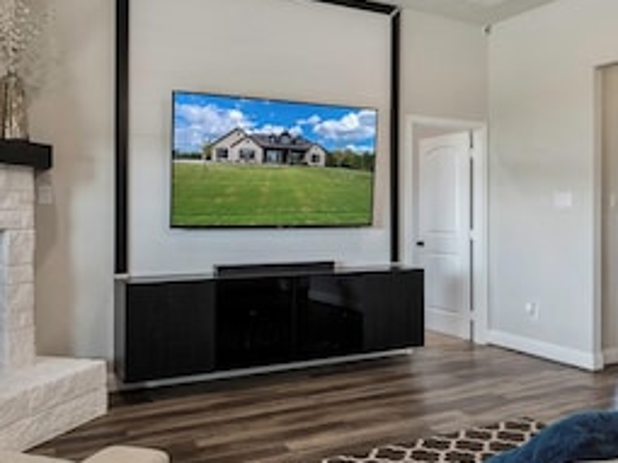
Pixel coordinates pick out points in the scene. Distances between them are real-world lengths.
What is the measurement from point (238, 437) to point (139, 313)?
1.08m

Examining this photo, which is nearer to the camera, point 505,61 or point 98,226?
point 98,226

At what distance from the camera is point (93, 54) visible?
404cm

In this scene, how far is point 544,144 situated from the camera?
16.1 ft

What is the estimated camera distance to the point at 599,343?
456 cm

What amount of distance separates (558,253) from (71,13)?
12.6 feet

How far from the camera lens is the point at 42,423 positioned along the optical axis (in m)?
3.24

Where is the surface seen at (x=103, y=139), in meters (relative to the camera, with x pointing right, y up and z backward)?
(-1.30, 0.60, -4.10)

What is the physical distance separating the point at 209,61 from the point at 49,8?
1023 millimetres

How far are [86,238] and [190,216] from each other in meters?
0.66

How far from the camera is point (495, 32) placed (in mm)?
5371

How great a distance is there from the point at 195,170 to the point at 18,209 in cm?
115

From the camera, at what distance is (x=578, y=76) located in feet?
15.0

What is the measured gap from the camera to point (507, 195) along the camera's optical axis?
208 inches

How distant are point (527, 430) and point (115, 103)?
124 inches

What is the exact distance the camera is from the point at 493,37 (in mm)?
5400

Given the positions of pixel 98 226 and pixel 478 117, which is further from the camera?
pixel 478 117

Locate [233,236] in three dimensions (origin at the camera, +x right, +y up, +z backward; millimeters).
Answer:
(-510, -28, -4473)

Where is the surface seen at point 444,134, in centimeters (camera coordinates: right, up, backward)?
(135, 95, -604)

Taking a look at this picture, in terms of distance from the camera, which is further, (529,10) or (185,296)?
(529,10)

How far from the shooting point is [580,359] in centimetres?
457
